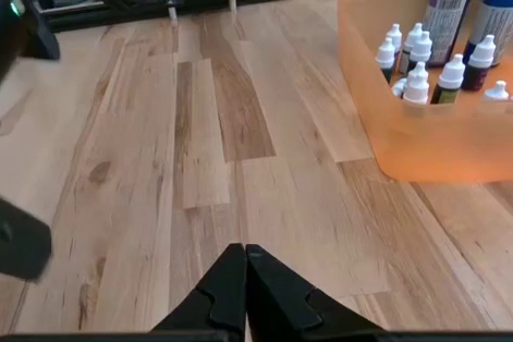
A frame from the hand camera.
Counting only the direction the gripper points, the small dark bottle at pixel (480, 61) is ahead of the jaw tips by 0.245 m.
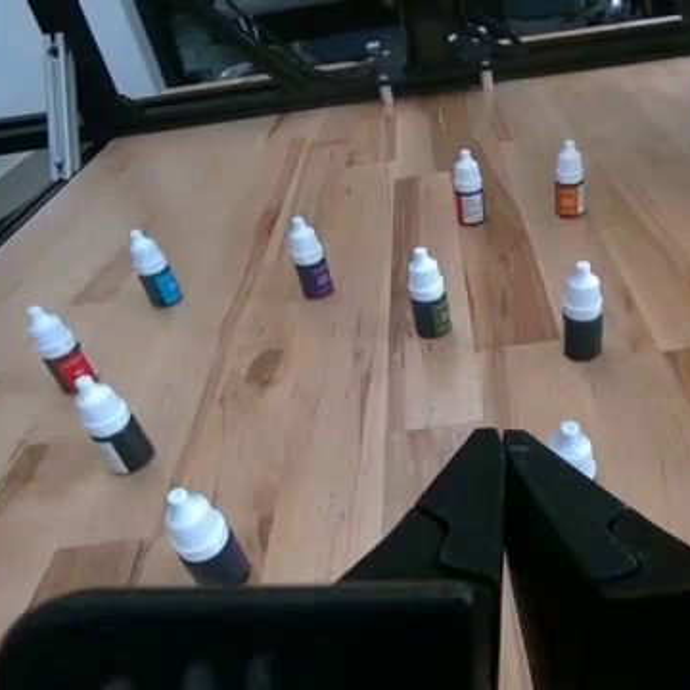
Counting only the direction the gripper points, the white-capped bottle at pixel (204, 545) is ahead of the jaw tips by 0.072 m.
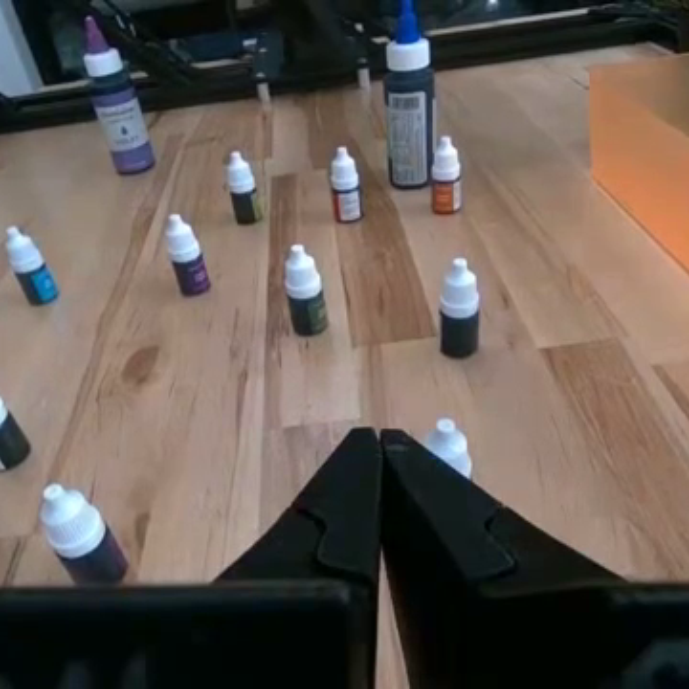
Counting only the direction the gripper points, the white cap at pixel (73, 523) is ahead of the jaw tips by 0.073 m.
